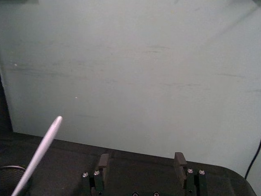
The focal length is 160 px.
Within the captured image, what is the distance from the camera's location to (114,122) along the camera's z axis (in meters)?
0.787

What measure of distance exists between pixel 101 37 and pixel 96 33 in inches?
1.03

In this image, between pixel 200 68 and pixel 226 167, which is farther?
pixel 226 167

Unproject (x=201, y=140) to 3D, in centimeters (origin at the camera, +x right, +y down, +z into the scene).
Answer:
(31.9, 18.8, 72.5)

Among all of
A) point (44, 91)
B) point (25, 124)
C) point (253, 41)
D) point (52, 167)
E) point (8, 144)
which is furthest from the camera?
point (25, 124)

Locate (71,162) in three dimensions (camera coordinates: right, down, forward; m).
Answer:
(-0.145, 0.159, 0.399)

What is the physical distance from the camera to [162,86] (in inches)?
27.21

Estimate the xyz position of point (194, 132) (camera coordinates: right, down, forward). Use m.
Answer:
(0.288, 0.156, 0.722)

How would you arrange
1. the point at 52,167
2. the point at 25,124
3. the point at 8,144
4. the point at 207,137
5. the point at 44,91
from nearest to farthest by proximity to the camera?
the point at 52,167 → the point at 8,144 → the point at 207,137 → the point at 44,91 → the point at 25,124

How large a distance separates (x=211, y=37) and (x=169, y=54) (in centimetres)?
16.1

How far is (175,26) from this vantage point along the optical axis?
2.022 feet

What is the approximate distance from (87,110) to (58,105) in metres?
0.161

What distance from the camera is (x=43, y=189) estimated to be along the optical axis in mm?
329

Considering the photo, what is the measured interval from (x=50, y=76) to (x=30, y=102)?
20.3 cm

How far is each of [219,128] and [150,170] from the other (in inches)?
18.12

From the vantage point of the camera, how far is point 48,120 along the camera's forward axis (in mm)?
866

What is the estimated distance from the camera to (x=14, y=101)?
877 mm

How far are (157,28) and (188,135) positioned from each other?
0.479 m

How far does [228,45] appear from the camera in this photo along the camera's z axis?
59.9 centimetres

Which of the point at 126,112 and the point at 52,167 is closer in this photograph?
the point at 52,167

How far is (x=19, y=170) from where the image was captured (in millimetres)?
238

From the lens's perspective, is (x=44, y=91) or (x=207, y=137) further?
(x=44, y=91)

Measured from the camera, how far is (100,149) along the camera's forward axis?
0.446m
